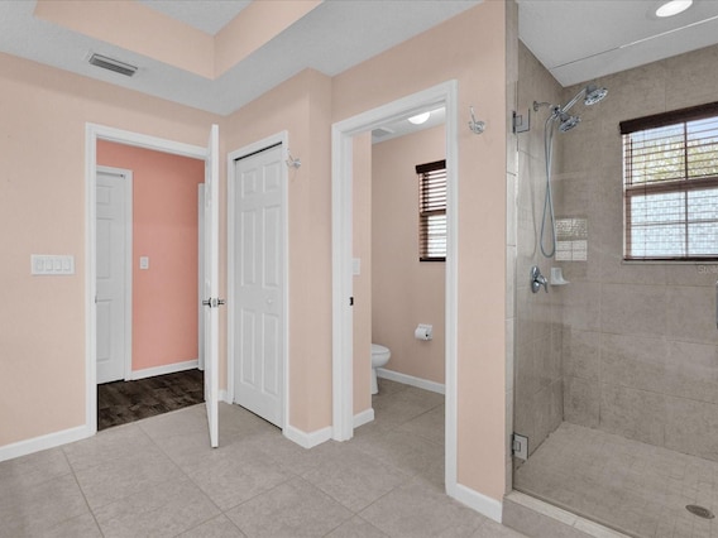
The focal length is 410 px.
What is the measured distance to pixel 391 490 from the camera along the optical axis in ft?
7.02

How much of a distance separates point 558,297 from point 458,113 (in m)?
1.12

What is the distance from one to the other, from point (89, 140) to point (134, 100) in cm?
47

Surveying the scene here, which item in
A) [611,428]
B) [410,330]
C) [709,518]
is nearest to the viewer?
[709,518]

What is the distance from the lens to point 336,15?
209 cm

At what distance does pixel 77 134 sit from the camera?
8.65ft

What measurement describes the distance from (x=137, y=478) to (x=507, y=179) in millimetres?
2469

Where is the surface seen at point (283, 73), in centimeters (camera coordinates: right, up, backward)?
(-50, 129, -270)

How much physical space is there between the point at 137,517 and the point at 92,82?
268cm

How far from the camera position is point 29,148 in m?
2.45

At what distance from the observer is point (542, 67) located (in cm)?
228

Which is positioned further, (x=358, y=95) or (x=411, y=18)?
(x=358, y=95)

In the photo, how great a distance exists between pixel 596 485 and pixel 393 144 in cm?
321

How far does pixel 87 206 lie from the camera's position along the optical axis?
2674 mm

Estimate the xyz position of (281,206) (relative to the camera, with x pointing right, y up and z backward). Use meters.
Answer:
(-0.55, 0.44, -2.83)

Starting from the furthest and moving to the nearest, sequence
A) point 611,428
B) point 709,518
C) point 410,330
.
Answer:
point 410,330 > point 611,428 > point 709,518

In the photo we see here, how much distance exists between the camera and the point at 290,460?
7.98 feet

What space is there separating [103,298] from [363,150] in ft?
9.46

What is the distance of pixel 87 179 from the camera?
2.68 m

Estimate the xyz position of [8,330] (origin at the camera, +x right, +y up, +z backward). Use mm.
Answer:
(-2121, -371, -2383)

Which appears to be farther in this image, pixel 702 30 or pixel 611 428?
pixel 611 428

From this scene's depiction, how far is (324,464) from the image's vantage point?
2.39 metres

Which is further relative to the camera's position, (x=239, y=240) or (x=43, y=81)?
(x=239, y=240)
